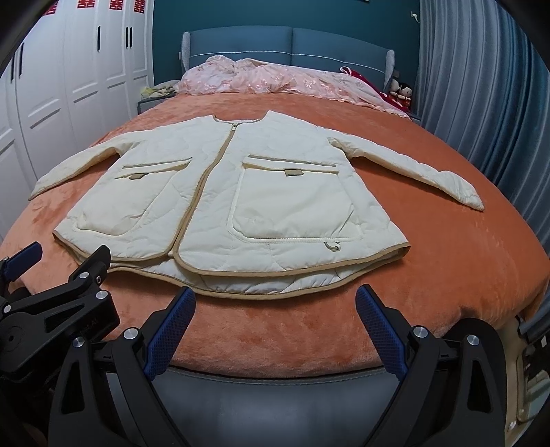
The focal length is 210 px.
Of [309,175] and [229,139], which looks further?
[229,139]

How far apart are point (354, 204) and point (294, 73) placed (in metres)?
1.418

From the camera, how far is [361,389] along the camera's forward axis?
5.67 inches

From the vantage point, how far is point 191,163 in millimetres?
341

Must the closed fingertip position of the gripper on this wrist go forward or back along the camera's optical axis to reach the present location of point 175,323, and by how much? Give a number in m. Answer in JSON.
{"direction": "back", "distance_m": 0.043}

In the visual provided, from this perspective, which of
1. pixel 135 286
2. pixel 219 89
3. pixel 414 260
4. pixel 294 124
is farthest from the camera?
pixel 219 89

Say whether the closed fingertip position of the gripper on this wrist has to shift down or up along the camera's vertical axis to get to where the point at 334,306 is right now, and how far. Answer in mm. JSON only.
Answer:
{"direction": "down", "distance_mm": 35}

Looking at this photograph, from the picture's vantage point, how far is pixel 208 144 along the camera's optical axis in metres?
0.416

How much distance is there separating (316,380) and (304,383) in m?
0.012

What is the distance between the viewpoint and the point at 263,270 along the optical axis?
18.5cm

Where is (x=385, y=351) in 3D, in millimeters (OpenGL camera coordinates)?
(48, -53, -73)

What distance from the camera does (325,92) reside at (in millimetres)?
1215

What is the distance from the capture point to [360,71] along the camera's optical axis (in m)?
1.382

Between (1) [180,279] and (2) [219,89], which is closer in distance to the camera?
(1) [180,279]

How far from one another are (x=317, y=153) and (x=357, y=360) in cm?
34.5

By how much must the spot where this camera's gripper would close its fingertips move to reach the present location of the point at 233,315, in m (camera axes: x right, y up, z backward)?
(-0.040, -0.041, -0.053)

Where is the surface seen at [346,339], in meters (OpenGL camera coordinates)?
(0.065, -0.099, -0.169)

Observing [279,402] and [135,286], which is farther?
[135,286]

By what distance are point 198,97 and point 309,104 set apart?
27.51 inches

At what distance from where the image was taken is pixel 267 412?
13.0 centimetres

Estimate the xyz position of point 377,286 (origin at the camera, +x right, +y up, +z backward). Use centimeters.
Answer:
(10.5, -5.7, -19.7)

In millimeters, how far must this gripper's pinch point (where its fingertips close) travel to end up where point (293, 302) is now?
70

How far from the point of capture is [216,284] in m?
0.181

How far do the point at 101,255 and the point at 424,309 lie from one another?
294 mm

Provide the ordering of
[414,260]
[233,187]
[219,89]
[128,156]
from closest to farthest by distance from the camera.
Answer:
[414,260], [233,187], [128,156], [219,89]

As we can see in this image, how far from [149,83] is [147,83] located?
0.028m

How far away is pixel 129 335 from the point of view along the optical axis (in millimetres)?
65
